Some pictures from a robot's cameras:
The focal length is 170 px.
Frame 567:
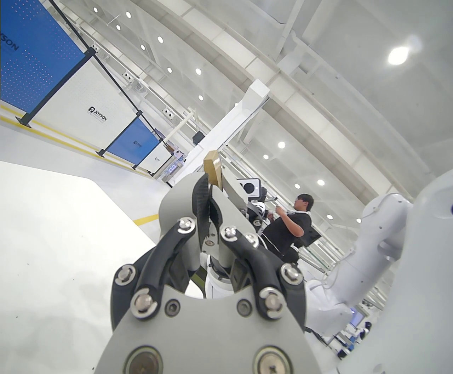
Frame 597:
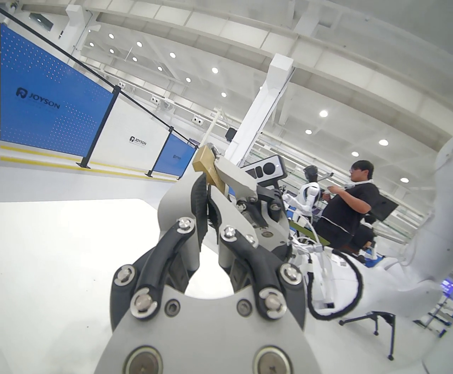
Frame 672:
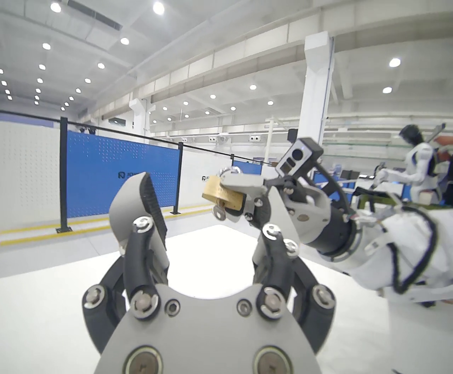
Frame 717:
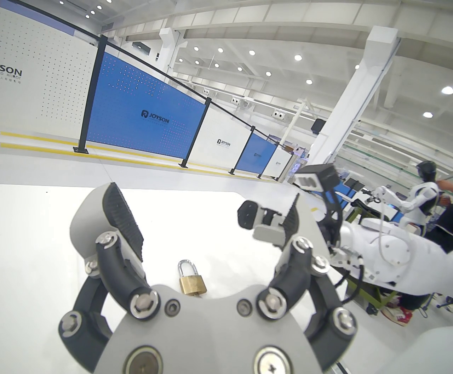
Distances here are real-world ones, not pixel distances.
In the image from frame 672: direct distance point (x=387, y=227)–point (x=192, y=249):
0.48 m
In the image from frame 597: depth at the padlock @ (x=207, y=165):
0.14 m
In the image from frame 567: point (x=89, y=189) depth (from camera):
0.56 m
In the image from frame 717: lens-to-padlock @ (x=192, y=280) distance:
0.30 m
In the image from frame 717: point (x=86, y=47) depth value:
1.40 m
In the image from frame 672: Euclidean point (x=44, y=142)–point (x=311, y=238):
2.20 m
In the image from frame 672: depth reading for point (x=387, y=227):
0.17 m
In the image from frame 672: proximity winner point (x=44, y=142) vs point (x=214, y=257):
point (x=214, y=257)
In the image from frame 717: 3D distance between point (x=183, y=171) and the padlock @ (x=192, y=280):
2.42 m
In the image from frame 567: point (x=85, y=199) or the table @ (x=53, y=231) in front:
the table @ (x=53, y=231)
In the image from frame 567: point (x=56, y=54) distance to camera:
1.54 m
